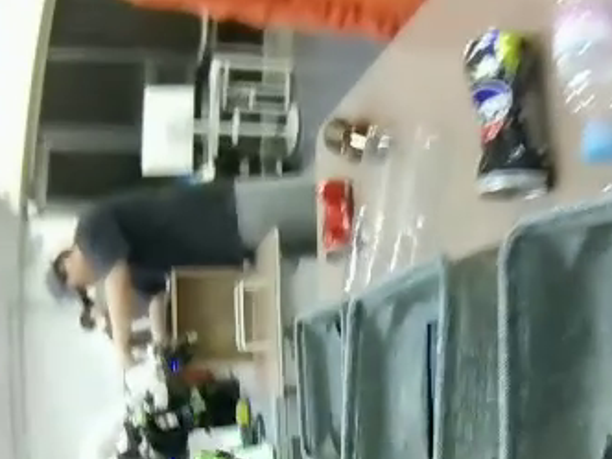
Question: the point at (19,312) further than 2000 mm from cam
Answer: Yes.

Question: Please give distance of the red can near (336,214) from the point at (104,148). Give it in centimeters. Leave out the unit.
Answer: 478.6

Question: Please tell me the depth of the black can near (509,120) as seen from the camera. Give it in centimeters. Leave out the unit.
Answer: 49.1

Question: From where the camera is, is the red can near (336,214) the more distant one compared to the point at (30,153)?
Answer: No.

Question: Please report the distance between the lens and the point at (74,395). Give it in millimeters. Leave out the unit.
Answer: 5048

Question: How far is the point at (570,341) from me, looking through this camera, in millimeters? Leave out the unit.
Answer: 408

